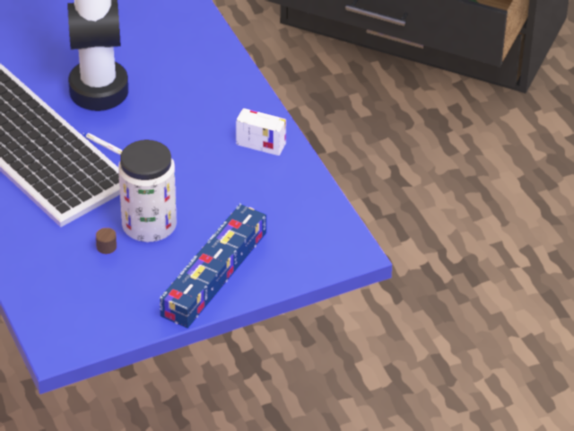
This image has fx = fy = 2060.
<question>What's the camera depth reading for the jar at (x=147, y=190)? In m, please.</question>
<answer>About 2.82 m.</answer>
<question>What's the camera depth reading for the box at (x=261, y=132)? In m, please.</question>
<answer>About 3.01 m.</answer>
<question>What's the camera depth reading for the spot at (x=560, y=35)? In m, please.</question>
<answer>About 4.61 m.</answer>
<question>What's the camera depth reading for the pen at (x=102, y=143)? In m, please.</question>
<answer>About 3.03 m.</answer>
<question>What's the camera depth reading for the spot at (x=403, y=386)? In m, please.</question>
<answer>About 3.87 m.</answer>
<question>What's the camera depth reading for the spot at (x=308, y=20)? In m, please.</question>
<answer>About 4.57 m.</answer>
